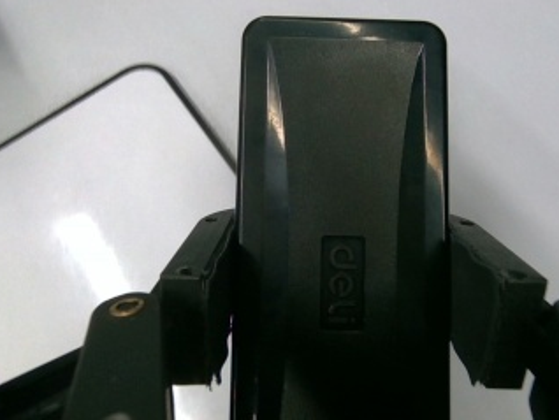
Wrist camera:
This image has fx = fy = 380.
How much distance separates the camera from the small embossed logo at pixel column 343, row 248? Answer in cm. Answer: 7.5
